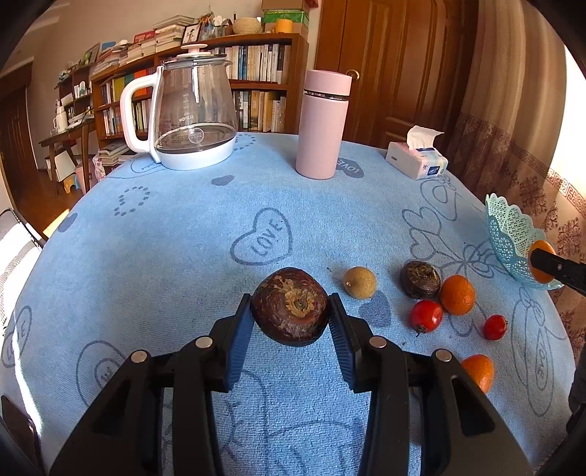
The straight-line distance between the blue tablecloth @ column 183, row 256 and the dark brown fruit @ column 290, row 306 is 13 centimeters.
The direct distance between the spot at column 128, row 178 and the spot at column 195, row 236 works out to 20 centimeters.
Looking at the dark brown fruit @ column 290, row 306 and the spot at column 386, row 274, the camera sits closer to the dark brown fruit @ column 290, row 306.
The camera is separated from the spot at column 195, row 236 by 21 centimeters.
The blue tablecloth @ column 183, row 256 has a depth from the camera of 19 centimeters.
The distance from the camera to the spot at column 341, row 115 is 27 centimeters.
